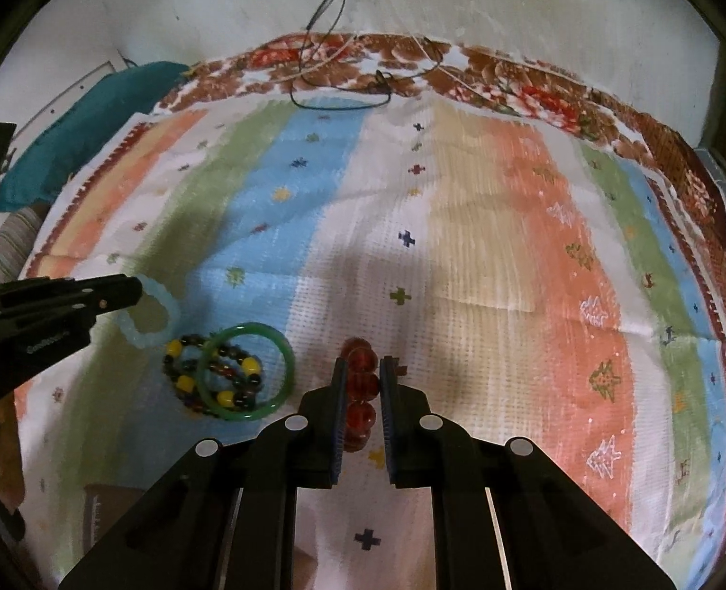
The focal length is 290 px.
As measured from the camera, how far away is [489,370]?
0.187 metres

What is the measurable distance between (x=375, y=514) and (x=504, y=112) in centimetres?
61.1

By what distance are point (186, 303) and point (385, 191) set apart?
0.219 metres

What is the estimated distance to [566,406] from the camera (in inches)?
6.67

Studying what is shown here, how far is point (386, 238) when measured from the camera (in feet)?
0.807

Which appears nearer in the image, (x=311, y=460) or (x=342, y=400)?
(x=311, y=460)

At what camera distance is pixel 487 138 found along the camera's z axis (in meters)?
0.360

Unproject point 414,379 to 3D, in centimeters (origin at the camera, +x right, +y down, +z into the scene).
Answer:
(3.4, 5.6, 18.6)

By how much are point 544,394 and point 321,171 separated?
12.26 inches

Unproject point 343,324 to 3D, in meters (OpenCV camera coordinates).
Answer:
(-0.014, 0.021, 0.209)

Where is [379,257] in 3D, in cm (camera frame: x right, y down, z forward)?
(1.3, -3.1, 23.7)

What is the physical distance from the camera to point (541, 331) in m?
0.201

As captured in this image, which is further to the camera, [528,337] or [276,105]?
[276,105]

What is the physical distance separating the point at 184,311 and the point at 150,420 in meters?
0.100

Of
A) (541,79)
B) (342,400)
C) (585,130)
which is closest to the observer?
(342,400)

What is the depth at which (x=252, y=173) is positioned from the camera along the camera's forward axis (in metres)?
0.317

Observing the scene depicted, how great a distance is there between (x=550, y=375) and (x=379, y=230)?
18.6cm

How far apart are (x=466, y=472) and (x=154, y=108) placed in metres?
0.918

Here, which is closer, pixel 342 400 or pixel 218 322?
pixel 342 400

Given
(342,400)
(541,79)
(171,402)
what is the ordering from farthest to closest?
(541,79), (171,402), (342,400)

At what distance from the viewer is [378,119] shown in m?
0.376

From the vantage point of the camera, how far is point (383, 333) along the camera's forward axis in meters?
0.205

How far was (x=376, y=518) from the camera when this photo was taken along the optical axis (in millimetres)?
138
